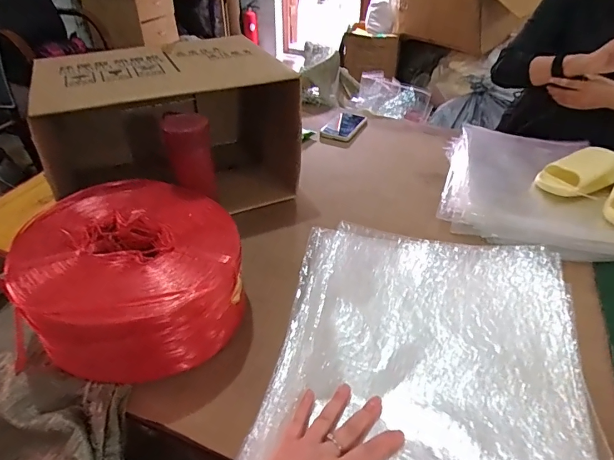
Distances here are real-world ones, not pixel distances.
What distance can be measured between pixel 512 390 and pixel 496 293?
130mm

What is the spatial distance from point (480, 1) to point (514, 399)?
8.747ft

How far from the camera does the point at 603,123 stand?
3.772 feet

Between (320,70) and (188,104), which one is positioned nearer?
(188,104)

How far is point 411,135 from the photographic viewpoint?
1104 mm

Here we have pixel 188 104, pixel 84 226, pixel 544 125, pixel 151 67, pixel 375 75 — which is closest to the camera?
pixel 84 226

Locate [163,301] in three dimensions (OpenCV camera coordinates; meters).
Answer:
(-0.157, 0.079, 0.449)

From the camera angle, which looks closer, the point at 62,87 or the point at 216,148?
the point at 62,87

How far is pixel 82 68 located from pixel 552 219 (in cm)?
89.0

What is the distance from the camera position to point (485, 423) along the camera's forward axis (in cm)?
43.1

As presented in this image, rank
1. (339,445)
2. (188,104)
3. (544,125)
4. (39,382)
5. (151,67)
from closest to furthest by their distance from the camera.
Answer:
(339,445), (39,382), (151,67), (188,104), (544,125)

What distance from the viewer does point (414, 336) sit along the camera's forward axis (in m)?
0.51

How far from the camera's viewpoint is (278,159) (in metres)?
0.84

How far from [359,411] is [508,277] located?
274mm

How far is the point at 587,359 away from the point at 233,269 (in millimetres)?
495

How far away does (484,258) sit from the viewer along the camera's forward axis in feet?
1.90

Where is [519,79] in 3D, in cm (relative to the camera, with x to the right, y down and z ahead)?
(56.2, -39.9, 108.6)

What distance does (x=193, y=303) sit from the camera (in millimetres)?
468

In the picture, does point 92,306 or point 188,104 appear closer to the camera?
point 92,306

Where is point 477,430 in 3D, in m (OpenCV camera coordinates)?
(0.176, 0.207, 0.427)

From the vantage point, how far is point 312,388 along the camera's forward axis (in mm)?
466

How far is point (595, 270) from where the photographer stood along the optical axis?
698 mm

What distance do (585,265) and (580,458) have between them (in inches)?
15.77
